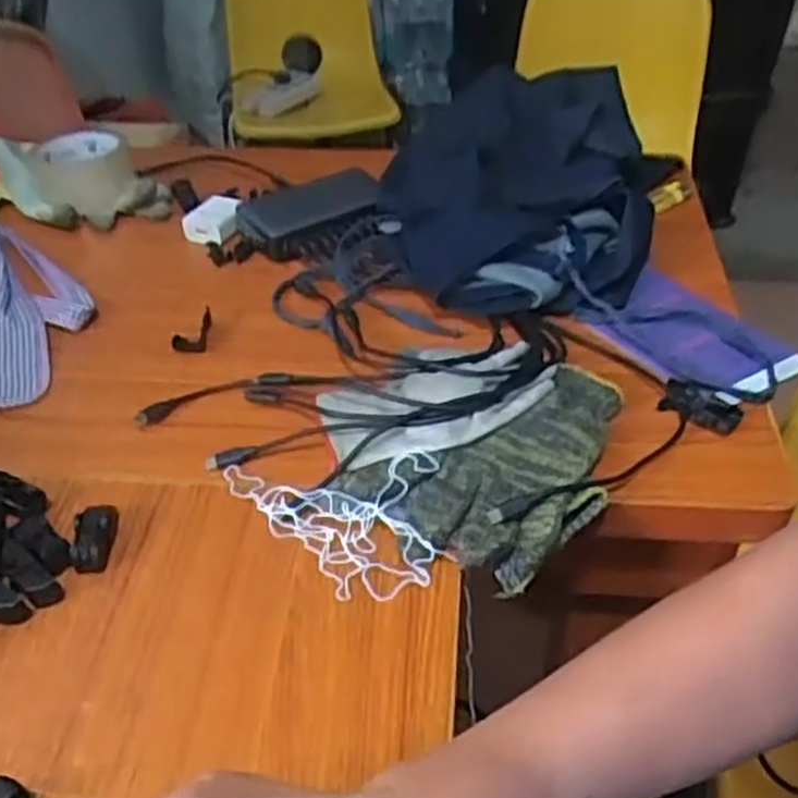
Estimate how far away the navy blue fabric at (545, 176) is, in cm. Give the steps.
Opposite edges: (386, 170), (677, 170)
True size ~ 24.8 cm
Size in the image = 677 - 386 = 291 px
Focal length ~ 870 px
Distance = focal length * true size / size in the image = 870 * 24.8 / 291 = 74.1 cm
